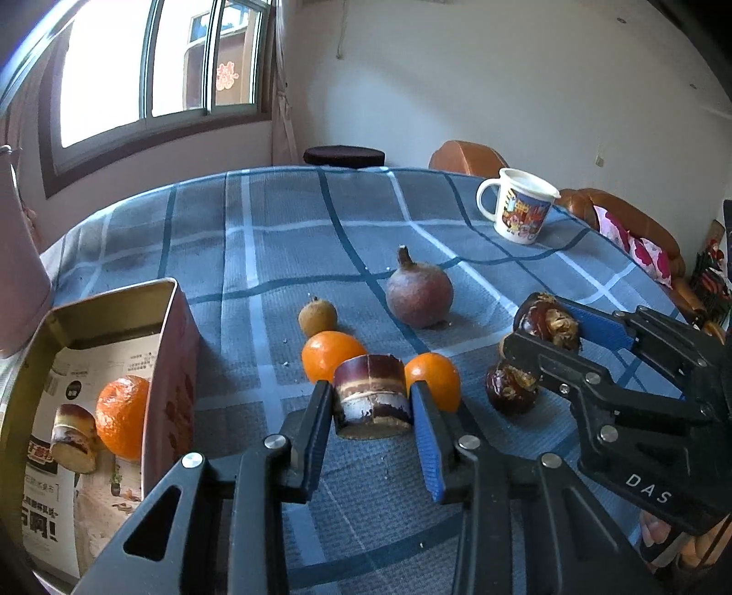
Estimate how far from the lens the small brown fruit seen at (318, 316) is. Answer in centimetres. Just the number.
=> 18.1
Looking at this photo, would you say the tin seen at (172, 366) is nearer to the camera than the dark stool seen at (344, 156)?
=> yes
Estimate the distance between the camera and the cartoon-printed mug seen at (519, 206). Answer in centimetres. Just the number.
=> 33.3
